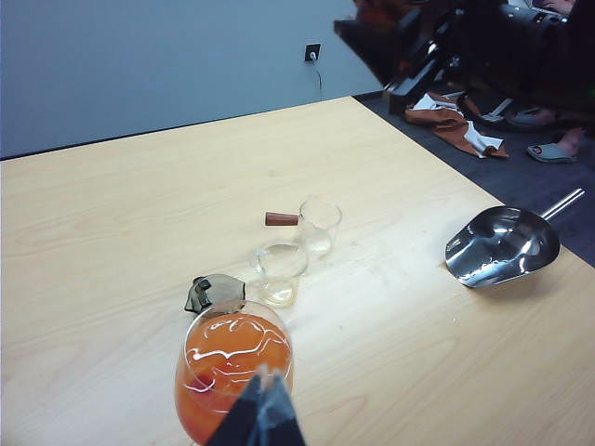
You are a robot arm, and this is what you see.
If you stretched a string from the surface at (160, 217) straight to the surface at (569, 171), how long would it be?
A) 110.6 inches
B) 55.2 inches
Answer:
A) 110.6 inches
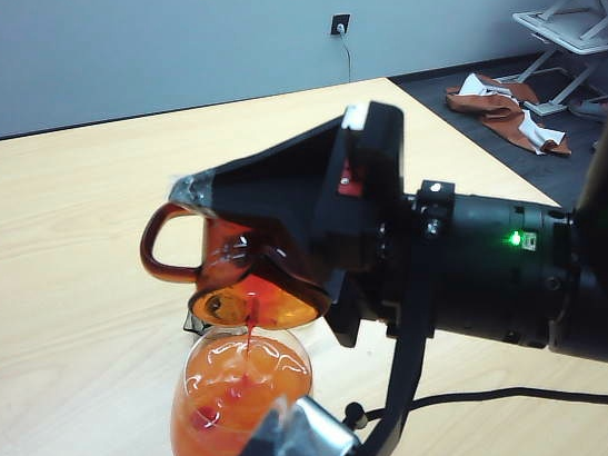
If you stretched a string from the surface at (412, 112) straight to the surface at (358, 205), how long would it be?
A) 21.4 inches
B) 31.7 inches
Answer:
B) 31.7 inches
